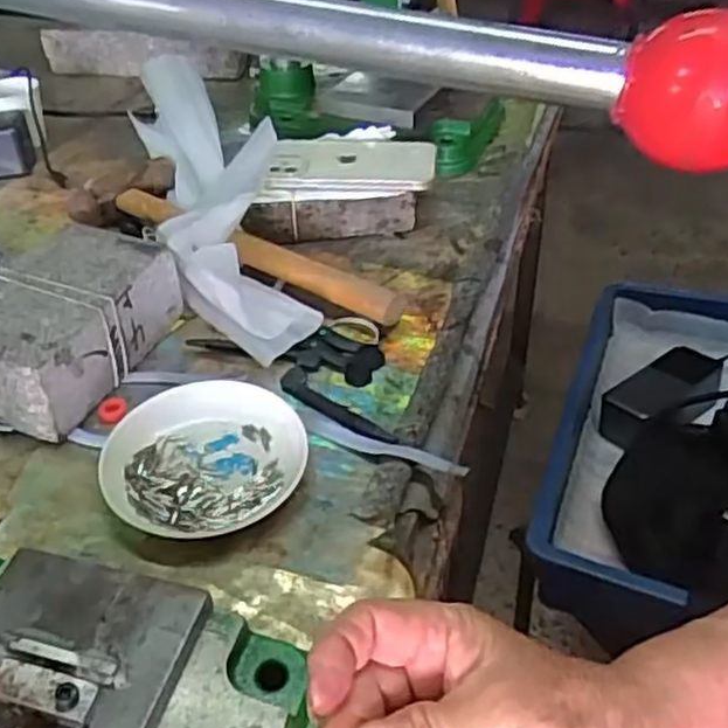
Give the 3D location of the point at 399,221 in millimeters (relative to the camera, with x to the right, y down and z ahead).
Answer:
(29, -120, 684)

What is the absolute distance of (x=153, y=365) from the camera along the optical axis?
0.56 meters

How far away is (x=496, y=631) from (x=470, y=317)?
313 mm

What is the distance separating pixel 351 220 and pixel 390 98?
0.20 metres

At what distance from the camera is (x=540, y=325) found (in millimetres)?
1272

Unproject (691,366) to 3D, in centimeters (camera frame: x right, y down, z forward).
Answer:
(32.7, 0.2, 83.7)

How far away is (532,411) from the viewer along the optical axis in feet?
4.14

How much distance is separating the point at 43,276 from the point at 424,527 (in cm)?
30.3

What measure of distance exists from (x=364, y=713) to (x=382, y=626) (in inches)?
1.15

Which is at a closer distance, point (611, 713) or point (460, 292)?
point (611, 713)

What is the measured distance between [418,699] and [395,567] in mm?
128

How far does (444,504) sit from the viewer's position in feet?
1.61

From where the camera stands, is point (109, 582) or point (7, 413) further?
point (7, 413)

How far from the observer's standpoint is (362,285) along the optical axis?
0.59 metres

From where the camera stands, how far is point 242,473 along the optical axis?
487 mm

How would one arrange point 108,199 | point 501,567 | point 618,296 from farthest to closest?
point 501,567
point 618,296
point 108,199

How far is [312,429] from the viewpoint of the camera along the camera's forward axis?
520 mm

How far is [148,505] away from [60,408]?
9.2cm

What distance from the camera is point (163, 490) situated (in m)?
0.47

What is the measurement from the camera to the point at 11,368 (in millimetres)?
480

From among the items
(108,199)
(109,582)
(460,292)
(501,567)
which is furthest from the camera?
(501,567)

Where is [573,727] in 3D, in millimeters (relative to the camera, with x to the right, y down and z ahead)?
(69, 121, 281)

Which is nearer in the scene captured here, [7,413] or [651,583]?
[7,413]
